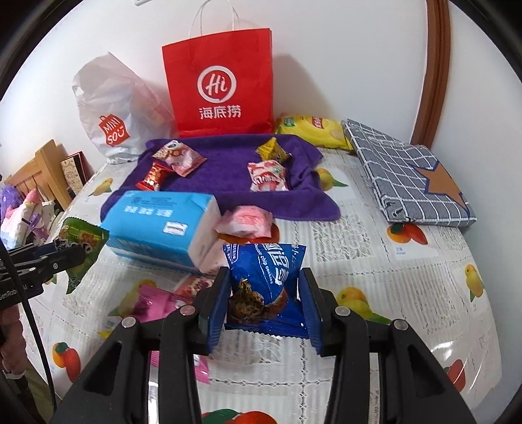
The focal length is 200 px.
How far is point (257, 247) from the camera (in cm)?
11.8
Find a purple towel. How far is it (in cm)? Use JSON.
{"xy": [223, 177], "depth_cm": 35.1}
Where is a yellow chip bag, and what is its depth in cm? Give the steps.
Location: (269, 150)
Edges: (263, 161), (280, 146)
Apparent size = √((280 - 263)² + (161 - 146)²) = 23 px
Real size ≈ 3.9 cm
Distance = focal length · real size / apparent size = 200 · 3.9 / 23 = 33.9 cm
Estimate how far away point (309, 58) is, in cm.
37.2
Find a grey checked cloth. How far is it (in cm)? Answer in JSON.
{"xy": [405, 174], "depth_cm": 34.0}
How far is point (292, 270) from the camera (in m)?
0.111
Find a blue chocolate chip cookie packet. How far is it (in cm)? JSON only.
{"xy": [263, 302], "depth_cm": 10.1}
